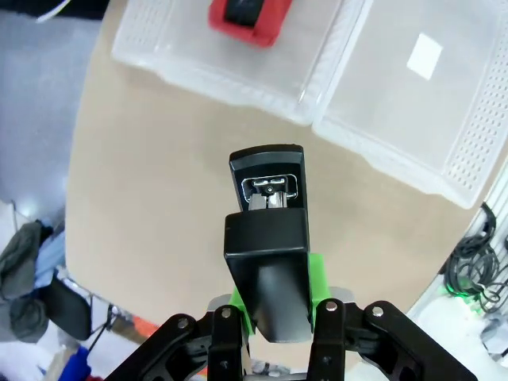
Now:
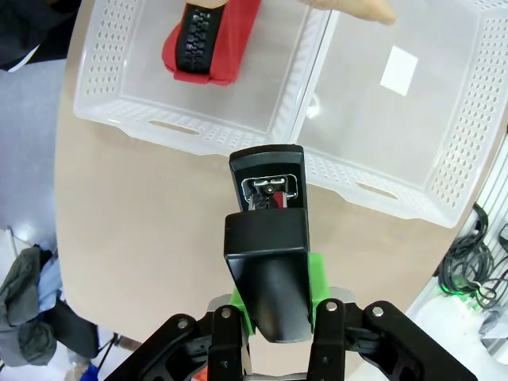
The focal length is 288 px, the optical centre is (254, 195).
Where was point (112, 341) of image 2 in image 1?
[105, 325]
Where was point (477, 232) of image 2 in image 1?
[484, 234]
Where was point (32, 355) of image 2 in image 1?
[22, 331]
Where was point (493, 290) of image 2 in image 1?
[497, 294]
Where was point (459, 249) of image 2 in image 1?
[466, 249]
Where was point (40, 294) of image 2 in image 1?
[37, 270]
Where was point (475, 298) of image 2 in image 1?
[478, 301]
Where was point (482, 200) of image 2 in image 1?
[491, 202]
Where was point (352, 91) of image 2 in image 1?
[379, 69]
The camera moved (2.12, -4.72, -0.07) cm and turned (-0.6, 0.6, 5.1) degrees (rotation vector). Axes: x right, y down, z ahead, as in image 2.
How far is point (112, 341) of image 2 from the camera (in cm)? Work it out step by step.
In image 1: (105, 325)
Lens distortion: too large to triangulate
Depth ≈ 154.4 cm
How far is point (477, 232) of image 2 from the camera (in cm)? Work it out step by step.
In image 1: (484, 234)
Lens distortion: too large to triangulate
Depth ≈ 50.5 cm
